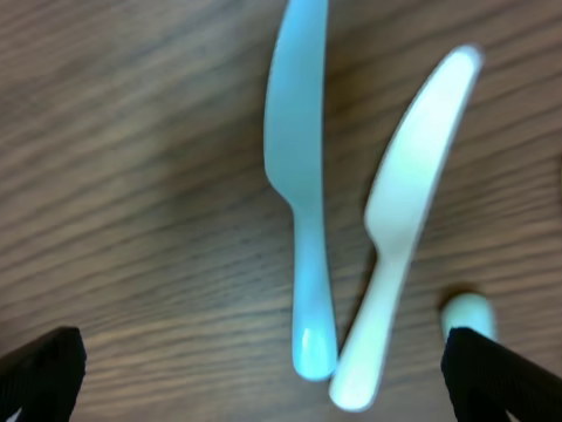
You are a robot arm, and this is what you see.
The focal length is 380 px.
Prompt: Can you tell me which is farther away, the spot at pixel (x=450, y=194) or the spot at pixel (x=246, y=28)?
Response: the spot at pixel (x=450, y=194)

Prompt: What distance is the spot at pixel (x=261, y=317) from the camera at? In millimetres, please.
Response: 186 millimetres

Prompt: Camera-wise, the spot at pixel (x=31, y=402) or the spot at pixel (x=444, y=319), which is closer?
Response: the spot at pixel (x=31, y=402)

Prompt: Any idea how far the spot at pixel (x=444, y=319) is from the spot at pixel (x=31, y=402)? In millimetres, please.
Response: 172 millimetres

